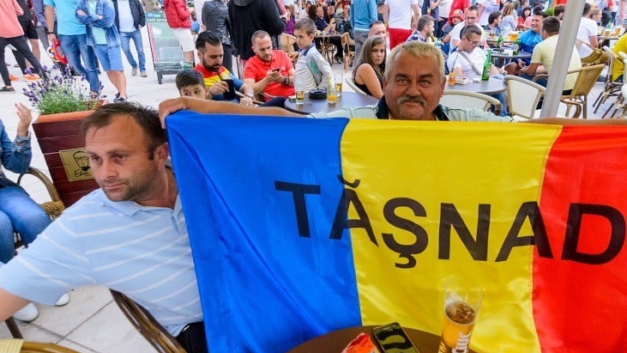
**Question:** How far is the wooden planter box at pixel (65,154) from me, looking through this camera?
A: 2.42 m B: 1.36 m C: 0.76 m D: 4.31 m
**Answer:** A

